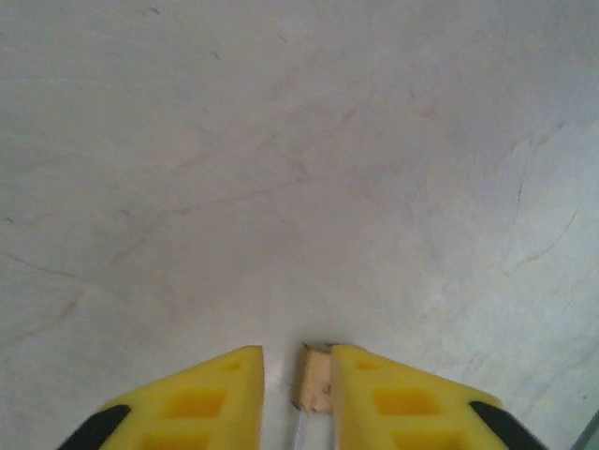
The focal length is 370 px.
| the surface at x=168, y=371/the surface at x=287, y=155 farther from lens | surface at x=287, y=155 |
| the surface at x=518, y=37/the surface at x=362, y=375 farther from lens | surface at x=518, y=37 |
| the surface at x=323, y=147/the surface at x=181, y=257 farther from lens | surface at x=323, y=147 |
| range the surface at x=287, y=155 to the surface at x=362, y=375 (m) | 0.109 |
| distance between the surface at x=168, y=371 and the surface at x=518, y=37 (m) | 0.268 |
